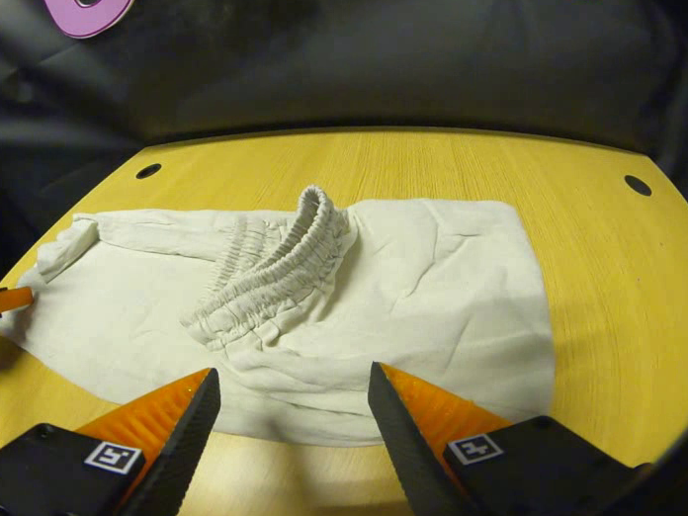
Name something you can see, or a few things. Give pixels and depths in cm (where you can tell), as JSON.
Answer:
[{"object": "table", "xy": [633, 294]}, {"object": "trousers", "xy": [435, 303], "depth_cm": 26.8}]

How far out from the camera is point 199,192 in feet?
1.732

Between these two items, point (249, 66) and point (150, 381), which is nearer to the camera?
point (150, 381)

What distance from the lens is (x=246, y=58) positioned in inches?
19.85

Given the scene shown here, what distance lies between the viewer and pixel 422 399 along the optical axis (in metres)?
0.118

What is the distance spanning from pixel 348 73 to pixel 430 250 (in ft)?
1.482

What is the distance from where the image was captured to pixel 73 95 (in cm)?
52.9

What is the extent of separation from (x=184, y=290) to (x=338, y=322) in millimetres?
193

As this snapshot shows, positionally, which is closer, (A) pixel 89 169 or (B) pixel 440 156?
(B) pixel 440 156

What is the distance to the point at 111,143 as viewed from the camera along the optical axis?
70.6 cm

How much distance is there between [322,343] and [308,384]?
1.70 inches

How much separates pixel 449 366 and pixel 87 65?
994mm

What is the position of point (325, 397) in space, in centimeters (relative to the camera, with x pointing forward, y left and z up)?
(22.5, 1.0, -12.3)

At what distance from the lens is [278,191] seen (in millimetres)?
496

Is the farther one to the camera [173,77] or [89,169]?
[89,169]

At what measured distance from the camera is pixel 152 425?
8.5 centimetres

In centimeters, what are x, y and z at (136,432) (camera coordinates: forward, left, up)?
(7.8, 6.8, -7.2)

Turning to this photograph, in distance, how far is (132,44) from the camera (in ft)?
1.431
